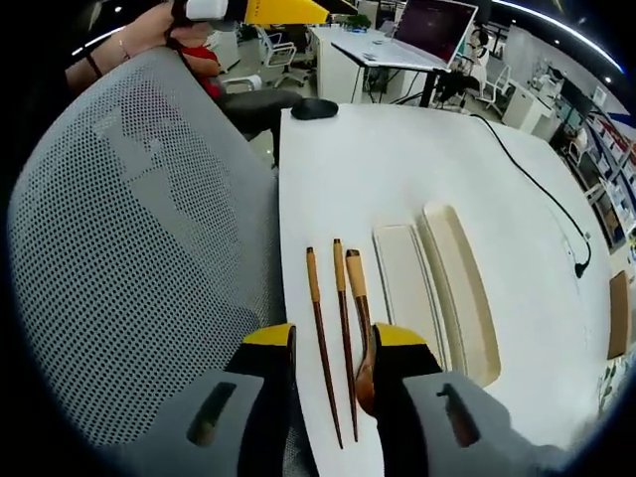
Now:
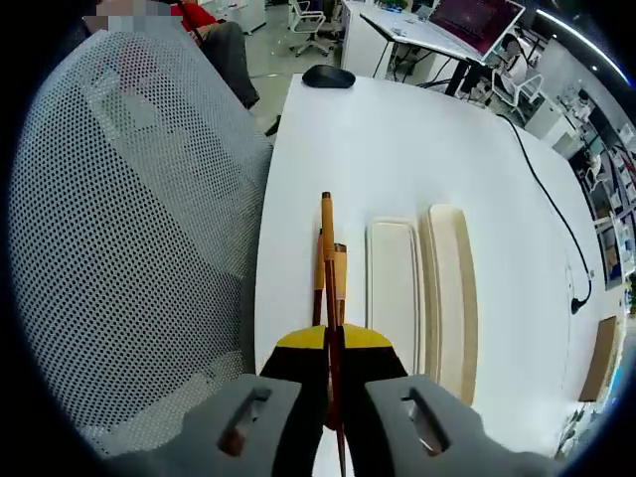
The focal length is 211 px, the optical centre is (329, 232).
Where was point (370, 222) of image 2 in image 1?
[374, 228]
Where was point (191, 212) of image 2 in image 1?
[220, 234]
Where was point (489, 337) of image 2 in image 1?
[501, 310]
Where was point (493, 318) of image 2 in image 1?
[501, 293]
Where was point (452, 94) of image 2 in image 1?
[427, 105]
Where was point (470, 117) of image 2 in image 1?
[446, 123]
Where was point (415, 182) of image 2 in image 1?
[407, 189]
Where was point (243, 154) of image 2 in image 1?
[255, 185]
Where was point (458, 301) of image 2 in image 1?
[465, 282]
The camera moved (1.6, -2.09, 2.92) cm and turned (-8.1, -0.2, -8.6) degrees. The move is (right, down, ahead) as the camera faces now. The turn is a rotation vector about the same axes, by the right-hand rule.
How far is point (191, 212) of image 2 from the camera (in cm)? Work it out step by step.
Same point in image 1: (220, 234)
Lens distortion: too large to triangulate
Depth ≈ 14.5 cm
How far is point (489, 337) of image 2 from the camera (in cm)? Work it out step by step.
Same point in image 1: (501, 310)
Lens distortion: too large to triangulate
Depth ≈ 17.9 cm
